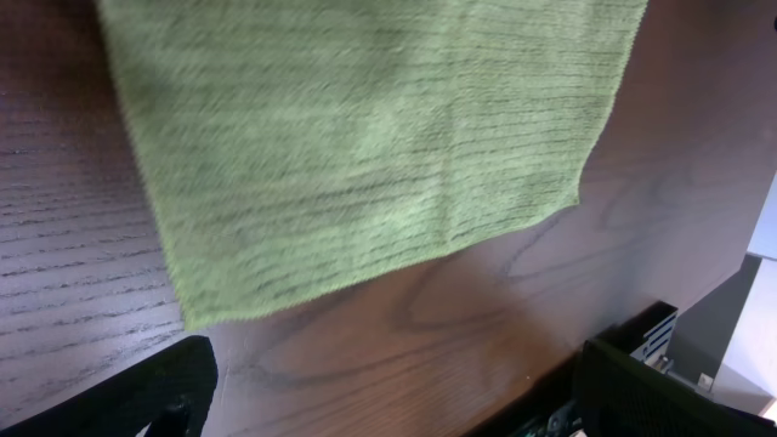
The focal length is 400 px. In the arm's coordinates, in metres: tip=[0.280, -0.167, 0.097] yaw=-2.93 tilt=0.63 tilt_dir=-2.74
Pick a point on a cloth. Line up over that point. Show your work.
Cloth: pixel (366, 132)
Going straight down, the gripper lands at: (247, 225)
Offset right in the picture ~ 0.062 m
Offset up in the picture ~ 0.038 m
Picture right, in the arm's axes = (cos(yaw), sin(yaw)) = (cos(-2.93), sin(-2.93)) = (-0.978, -0.210)
Picture up, in the arm's axes = (-sin(yaw), cos(yaw)) = (0.210, -0.978)
Move = offset right * picture right + offset up * picture up = 0.062 * (-0.978, -0.210) + 0.038 * (0.210, -0.978) = (-0.053, -0.050) m
Goal = tip + move = (0.280, -0.167) + (-0.053, -0.050) = (0.227, -0.217) m
Length of the move = sqrt((-0.053)**2 + (-0.050)**2) = 0.073 m
Lined up to begin with (within 0.02 m)? 0.073 >= 0.02, so no
